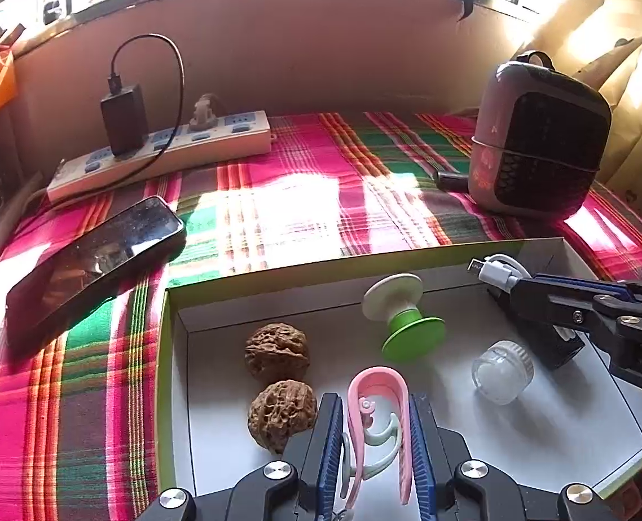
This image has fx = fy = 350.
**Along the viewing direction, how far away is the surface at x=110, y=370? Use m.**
It's 0.163 m away.

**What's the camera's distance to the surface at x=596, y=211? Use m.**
I'd estimate 0.301 m.

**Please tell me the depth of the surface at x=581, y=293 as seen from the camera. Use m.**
0.112 m.

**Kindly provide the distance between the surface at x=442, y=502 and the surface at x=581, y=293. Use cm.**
Just about 10.4 cm.

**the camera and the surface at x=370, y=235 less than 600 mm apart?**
yep

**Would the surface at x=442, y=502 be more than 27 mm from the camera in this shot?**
yep

